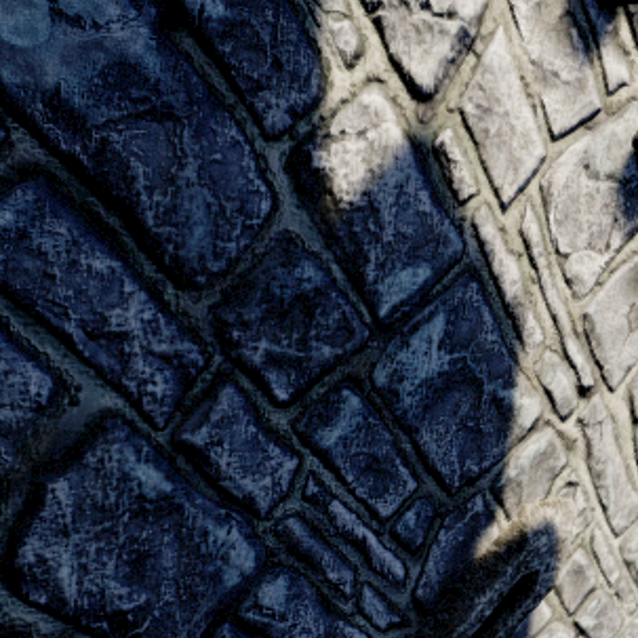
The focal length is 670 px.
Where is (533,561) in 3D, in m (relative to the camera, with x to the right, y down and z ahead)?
(1.37, 1.56, 4.17)

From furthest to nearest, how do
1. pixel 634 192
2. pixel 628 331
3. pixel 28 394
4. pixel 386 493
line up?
1. pixel 628 331
2. pixel 634 192
3. pixel 386 493
4. pixel 28 394

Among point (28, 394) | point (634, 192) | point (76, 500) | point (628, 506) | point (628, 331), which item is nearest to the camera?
point (28, 394)

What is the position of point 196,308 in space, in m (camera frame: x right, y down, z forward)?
(-0.48, -0.02, 2.64)

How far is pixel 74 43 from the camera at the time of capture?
2.24 m

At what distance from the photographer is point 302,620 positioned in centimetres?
332

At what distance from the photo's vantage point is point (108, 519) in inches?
102

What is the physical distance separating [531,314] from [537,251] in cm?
33

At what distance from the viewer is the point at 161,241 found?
2.51 metres

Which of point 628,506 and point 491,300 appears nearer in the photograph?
point 491,300

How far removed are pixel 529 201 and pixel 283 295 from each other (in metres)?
1.45

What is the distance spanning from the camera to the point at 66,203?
2.30 meters

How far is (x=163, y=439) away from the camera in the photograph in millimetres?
2663

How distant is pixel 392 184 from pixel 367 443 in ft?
3.93

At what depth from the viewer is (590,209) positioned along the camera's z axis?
3838 mm

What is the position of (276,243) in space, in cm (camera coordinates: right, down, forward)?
(-17, -28, 279)

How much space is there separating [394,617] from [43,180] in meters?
2.97

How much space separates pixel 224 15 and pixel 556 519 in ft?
11.3

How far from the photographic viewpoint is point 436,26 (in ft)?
9.89

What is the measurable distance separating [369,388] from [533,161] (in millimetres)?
1348

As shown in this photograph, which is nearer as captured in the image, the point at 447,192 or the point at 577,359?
the point at 447,192

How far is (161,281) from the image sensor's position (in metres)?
2.54
